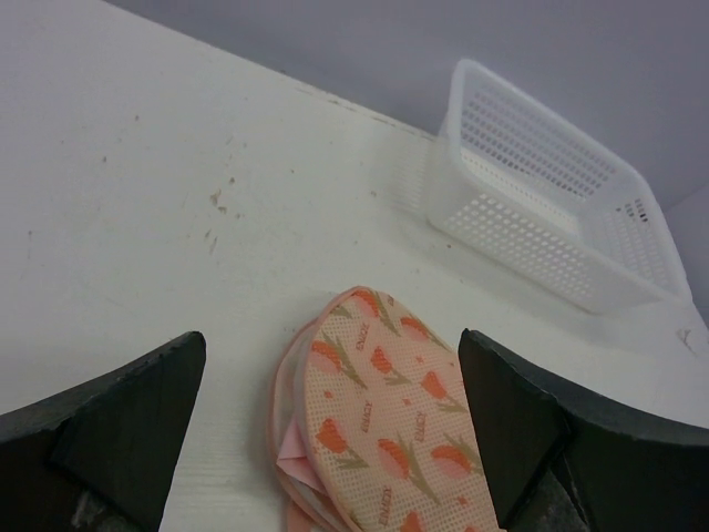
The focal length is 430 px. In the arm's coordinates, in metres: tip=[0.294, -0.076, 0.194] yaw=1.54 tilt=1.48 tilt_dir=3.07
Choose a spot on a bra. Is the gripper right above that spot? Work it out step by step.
Bra: pixel (297, 452)
Going straight down, the gripper lands at: (226, 454)
Gap right in the image: about 0.034 m
Gap up in the image: about -0.004 m
Image right, in the arm's axes = (cos(yaw), sin(yaw)) = (cos(1.54), sin(1.54)) = (0.031, 1.000)
Image up, in the arm's axes = (-sin(yaw), cos(yaw)) = (-1.000, 0.031)
Move = gap right * image right + gap up * image up = 0.034 * (0.031, 1.000) + (-0.004) * (-1.000, 0.031) = (0.005, 0.034) m
Goal = tip + move = (0.294, -0.076) + (0.005, 0.034) = (0.299, -0.042) m
Distance to move = sqrt(0.005^2 + 0.034^2) = 0.034 m
Lined up (within 0.02 m)? 0.034 >= 0.02, so no
